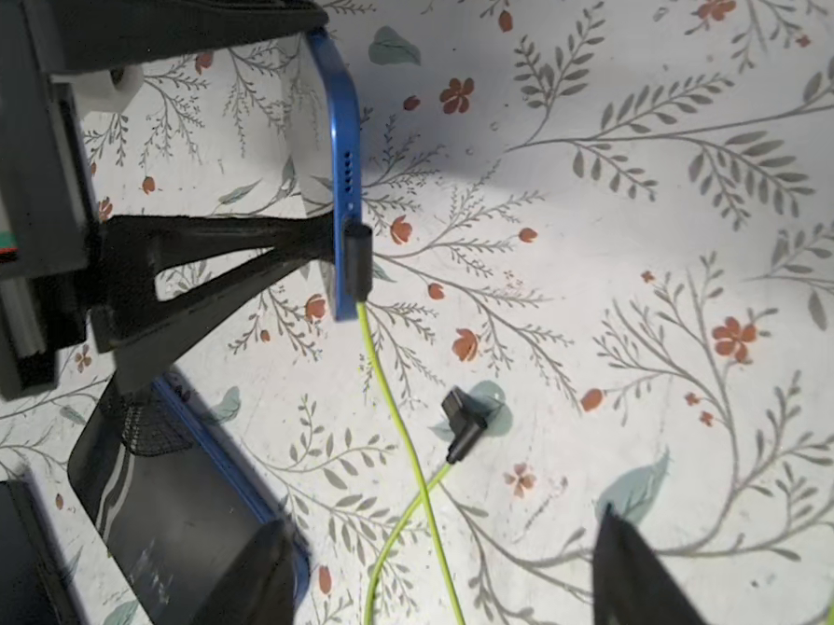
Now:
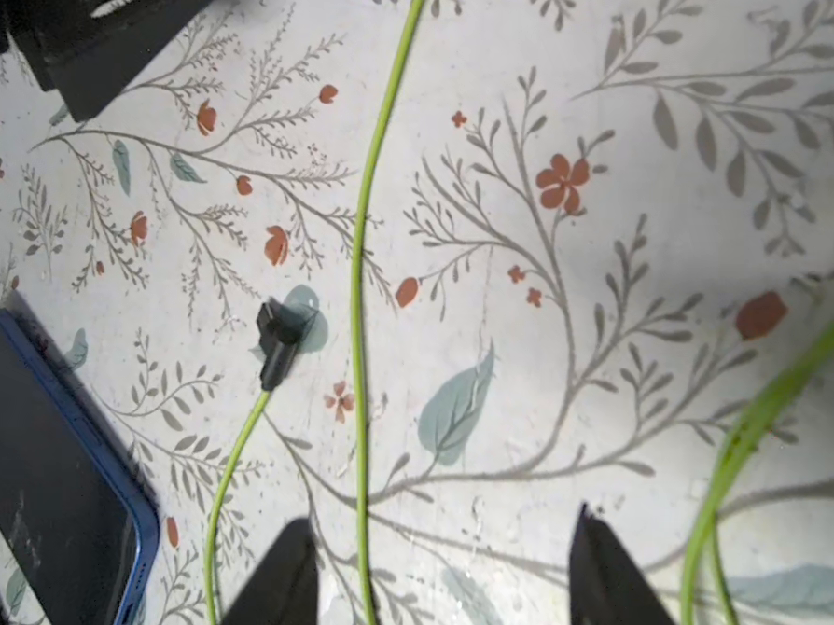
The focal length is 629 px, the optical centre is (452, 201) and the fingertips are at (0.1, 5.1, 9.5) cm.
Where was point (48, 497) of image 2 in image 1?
[187, 537]
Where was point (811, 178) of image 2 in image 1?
out of view
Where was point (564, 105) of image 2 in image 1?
[738, 284]
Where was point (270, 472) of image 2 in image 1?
[442, 534]
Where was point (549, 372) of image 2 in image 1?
[716, 476]
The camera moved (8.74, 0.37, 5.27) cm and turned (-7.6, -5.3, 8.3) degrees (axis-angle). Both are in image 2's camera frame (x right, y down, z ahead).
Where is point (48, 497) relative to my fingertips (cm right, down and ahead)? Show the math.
Match in image 1: (187, 537)
Lens distortion: small
Corrected for the turn = (187, 537) rotated by (7.6, 5.3, -8.3) degrees = (307, 455)
Shift in x = 307 - 48 = 259 px
Pixels from centre = 307 - 452 = -145 px
Depth = (focal length * move right - pixels from centre * move ahead) / shift = (629 * 8.74 - (-145) * 5.27) / 259 = (5497.46 - (-764.15)) / 259 = 6261.61 / 259 = 24.2 cm
Right of the camera ≈ -15.5 cm
Down from the camera ≈ 10.7 cm
From the fingertips = (right, down, depth) - fingertips = (-15.5, 10.7, 24.2) - (0.1, 5.1, 9.5) = (-15.6, 5.6, 14.7) cm
Is that point where the fingertips would close? no
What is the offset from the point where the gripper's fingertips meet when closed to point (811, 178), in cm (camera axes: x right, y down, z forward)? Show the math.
Match in image 1: out of view, so can't triangulate
Depth by eye ≈ 11.6 cm
Right of the camera = (x - centre x) * depth / focal length = (811 - 452) * 11.6 / 629 = 6.6 cm
Down from the camera = (y - centre y) * depth / focal length = (178 - 201) * 11.6 / 629 = -0.4 cm
From the fingertips = (right, down, depth) - fingertips = (6.6, -0.4, 11.6) - (0.1, 5.1, 9.5) = (6.5, -5.5, 2.1) cm
Is that point where the fingertips would close? no
